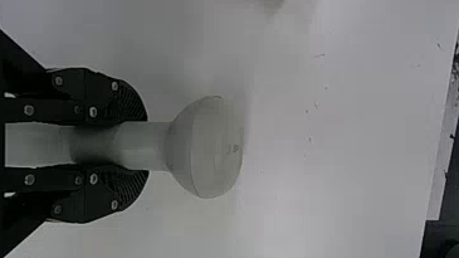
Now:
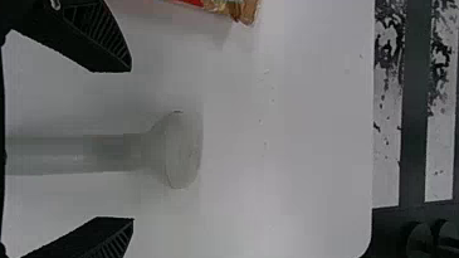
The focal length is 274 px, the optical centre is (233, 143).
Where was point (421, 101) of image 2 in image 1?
out of view
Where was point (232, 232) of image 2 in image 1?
[260, 238]
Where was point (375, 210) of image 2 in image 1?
hidden
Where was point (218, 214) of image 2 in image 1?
[246, 216]
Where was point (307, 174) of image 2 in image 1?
[356, 181]
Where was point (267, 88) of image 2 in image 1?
[322, 74]
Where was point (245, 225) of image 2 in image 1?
[276, 233]
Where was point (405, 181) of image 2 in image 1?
[450, 196]
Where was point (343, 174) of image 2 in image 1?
[399, 186]
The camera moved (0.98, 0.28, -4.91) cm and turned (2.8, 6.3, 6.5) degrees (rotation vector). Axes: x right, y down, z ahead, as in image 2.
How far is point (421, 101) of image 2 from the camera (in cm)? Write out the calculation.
Match in image 1: out of view, so can't triangulate
Estimated depth ≈ 190.3 cm
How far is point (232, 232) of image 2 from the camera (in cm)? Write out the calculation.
Match in image 1: (260, 238)
Lens distortion: small
With the camera's turn undone = (260, 238) rotated by (-2.8, -6.3, -6.5) degrees = (242, 251)
Shift in y = 251 - 232 = 19 px
Pixels from centre = 251 - 143 = 108 px
Depth = (focal length * move down - pixels from centre * move ahead) / shift = (274 * 0.28 - 108 * (-4.91)) / 19 = (76.72 - (-530.28)) / 19 = 607 / 19 = 31.9 cm
